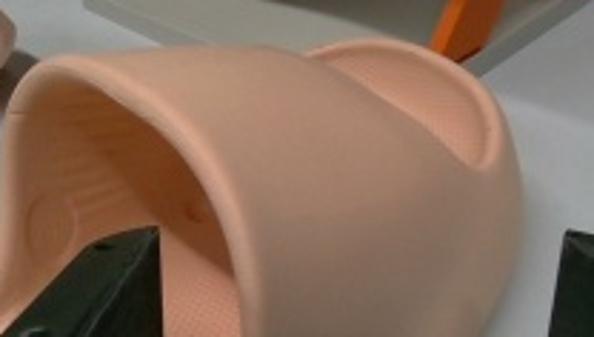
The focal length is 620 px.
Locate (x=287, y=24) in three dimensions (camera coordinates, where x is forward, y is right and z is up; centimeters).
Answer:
(31.1, -0.5, 7.0)

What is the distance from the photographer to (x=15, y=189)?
0.463 ft

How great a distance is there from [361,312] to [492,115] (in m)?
0.090

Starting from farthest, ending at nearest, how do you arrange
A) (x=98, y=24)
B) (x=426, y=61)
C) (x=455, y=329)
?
(x=98, y=24), (x=426, y=61), (x=455, y=329)

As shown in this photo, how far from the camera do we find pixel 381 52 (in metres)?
0.211

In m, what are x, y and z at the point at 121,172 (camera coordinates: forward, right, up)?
(0.167, -0.047, -0.001)

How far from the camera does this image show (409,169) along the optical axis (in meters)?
0.136

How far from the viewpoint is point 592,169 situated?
0.717 feet

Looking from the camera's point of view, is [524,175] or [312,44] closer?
[524,175]

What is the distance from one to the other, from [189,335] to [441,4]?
22.2 centimetres

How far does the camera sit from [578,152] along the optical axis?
22.7cm

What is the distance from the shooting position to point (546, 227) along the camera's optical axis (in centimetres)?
19.7

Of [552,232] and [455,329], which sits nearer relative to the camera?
[455,329]

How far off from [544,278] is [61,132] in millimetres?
138

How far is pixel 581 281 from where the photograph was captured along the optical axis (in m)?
0.091

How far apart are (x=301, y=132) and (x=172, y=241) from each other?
74 mm

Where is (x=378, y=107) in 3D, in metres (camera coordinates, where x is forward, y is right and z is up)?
(0.149, 0.019, 0.014)

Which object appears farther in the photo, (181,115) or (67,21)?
(67,21)

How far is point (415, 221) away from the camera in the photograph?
131 millimetres

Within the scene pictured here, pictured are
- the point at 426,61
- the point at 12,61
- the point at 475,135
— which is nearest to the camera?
the point at 475,135

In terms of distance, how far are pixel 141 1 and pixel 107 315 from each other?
0.301 m

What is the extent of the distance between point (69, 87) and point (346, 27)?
18.9cm

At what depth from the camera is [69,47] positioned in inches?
13.02
